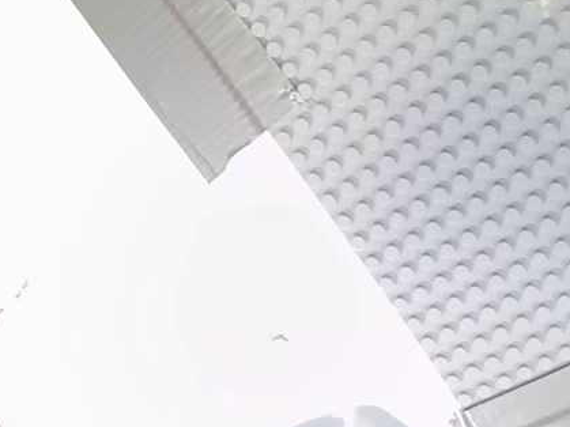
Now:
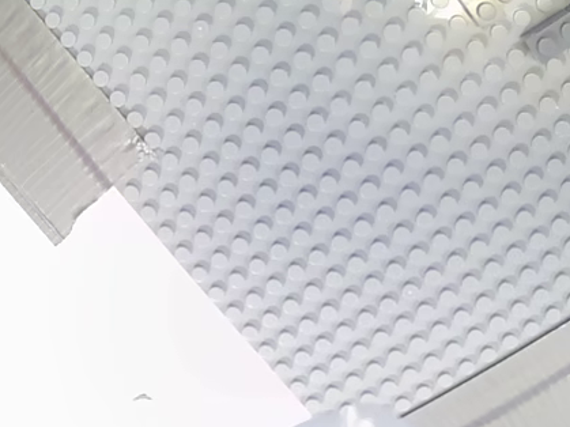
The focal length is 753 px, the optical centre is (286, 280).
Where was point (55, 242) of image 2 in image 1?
[208, 179]
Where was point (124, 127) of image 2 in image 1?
[279, 76]
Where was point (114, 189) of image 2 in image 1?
[268, 134]
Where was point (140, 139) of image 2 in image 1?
[294, 89]
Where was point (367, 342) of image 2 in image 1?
[497, 305]
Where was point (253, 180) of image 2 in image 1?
[398, 136]
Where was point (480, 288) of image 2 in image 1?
out of view
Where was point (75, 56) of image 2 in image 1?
[235, 6]
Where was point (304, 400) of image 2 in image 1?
[432, 357]
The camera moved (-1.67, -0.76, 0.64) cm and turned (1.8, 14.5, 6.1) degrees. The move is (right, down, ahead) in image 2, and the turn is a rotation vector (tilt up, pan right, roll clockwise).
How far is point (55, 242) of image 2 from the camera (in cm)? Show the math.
In image 1: (208, 179)
Lens distortion: too large to triangulate
Estimated depth ≈ 22.9 cm
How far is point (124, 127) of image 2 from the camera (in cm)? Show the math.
In image 1: (279, 76)
Lens distortion: too large to triangulate
Estimated depth ≈ 20.9 cm
